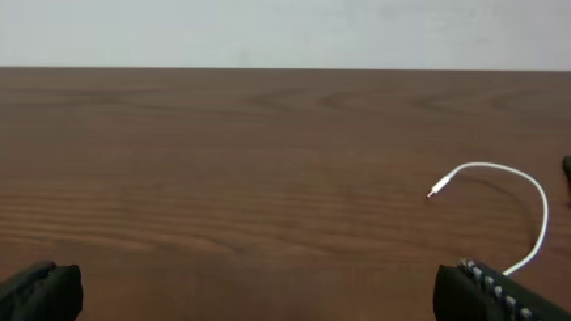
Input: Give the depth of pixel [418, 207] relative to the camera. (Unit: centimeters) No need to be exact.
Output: 37 cm
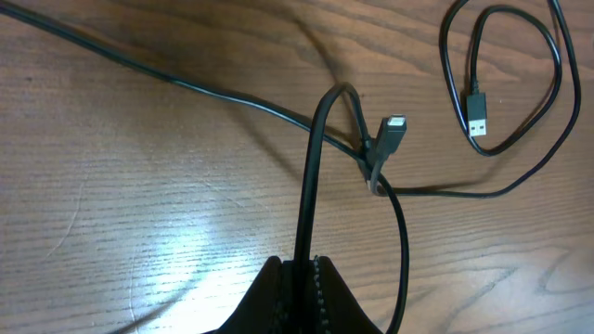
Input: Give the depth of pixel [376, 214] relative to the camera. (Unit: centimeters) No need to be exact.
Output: 23 cm
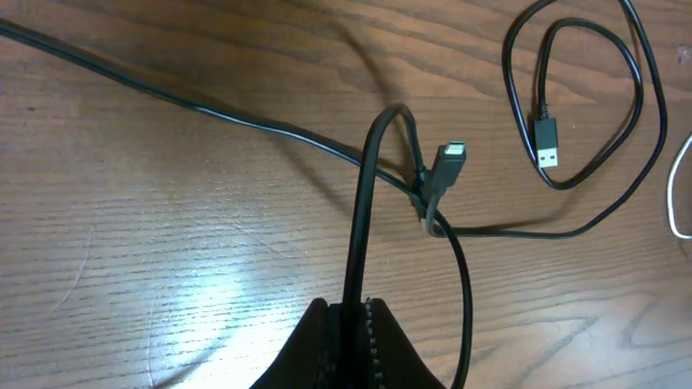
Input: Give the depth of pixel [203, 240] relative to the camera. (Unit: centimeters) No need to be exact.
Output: 18 cm
